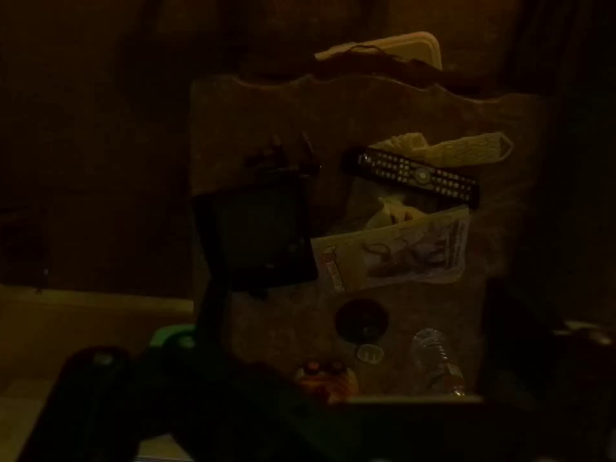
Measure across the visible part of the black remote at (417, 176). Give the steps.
Physical size ≈ 20.8 cm
Opposite edges: (345, 156), (479, 194)
Size in the image = √((479 − 345)² + (194 − 156)²) = 139 px
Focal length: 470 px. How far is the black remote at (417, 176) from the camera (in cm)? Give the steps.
Depth = focal length × physical size / size in the image = 470 × 20.8 / 139 = 70.3 cm
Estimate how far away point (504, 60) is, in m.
1.135
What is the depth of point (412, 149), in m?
0.687
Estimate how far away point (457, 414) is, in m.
0.092
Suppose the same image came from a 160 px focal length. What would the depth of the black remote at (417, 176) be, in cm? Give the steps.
Depth = focal length × physical size / size in the image = 160 × 20.8 / 139 = 23.9 cm
